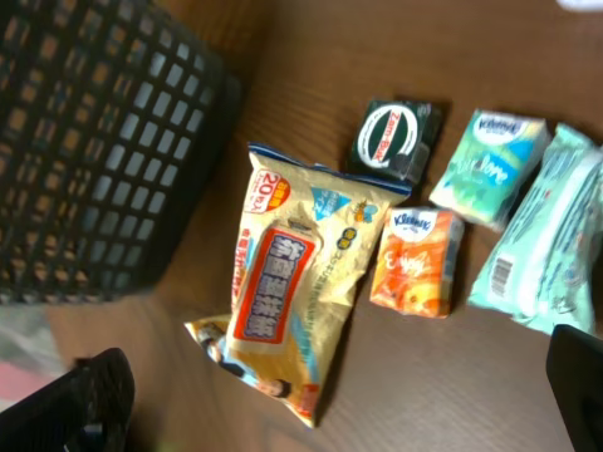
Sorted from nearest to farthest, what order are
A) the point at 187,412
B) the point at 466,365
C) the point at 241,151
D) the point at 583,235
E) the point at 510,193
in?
the point at 583,235
the point at 510,193
the point at 466,365
the point at 187,412
the point at 241,151

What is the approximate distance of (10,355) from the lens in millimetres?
957

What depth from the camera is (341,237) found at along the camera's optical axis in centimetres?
31.2

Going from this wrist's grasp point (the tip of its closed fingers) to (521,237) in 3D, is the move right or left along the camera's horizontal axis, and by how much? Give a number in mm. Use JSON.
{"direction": "right", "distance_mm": 124}

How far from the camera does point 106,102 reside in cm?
41.3

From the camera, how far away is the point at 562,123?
0.27 meters

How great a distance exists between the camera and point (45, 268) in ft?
1.46

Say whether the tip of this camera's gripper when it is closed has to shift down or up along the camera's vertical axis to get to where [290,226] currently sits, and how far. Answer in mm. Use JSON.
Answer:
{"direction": "up", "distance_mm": 34}

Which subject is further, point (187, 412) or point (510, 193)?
point (187, 412)

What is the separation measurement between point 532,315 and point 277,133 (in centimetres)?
32.7

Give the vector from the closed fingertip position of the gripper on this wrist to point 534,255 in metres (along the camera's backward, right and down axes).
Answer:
(-0.126, 0.125, -0.018)

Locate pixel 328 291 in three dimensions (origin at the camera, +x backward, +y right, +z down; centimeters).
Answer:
(-33.1, 2.2, 5.3)

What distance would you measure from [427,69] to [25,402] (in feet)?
1.18

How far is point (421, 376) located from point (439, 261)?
8.5cm

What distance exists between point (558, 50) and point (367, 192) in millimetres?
170

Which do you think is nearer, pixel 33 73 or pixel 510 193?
pixel 510 193

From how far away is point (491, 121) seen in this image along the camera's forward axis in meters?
0.27

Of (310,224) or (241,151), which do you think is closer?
(310,224)

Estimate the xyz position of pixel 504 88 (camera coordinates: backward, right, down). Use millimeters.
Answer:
(-299, 155, -105)

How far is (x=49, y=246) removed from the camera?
439mm

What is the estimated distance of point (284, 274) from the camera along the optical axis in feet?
1.02

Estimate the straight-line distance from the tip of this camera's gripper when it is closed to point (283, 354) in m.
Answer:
0.23

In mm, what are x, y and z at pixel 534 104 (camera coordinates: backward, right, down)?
(-281, 168, -87)

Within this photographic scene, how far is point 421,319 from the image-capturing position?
0.30 m

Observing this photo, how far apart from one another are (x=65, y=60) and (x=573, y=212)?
0.42 metres

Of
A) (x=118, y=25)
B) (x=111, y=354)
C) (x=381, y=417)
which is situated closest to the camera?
(x=111, y=354)

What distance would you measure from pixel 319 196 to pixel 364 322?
109 mm
